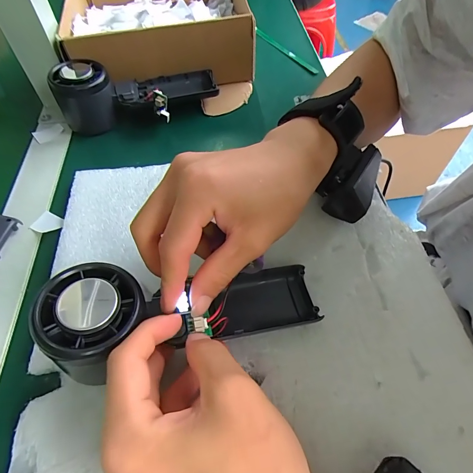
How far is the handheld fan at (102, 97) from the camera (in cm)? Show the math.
Edges: (51, 93), (218, 93)
Real span ≈ 17.4 cm
Span in the image = 218 − 51 = 167 px
Focal length ≈ 330 px
Depth = focal length × real span / span in the image = 330 × 17.4 / 167 = 34.4 cm
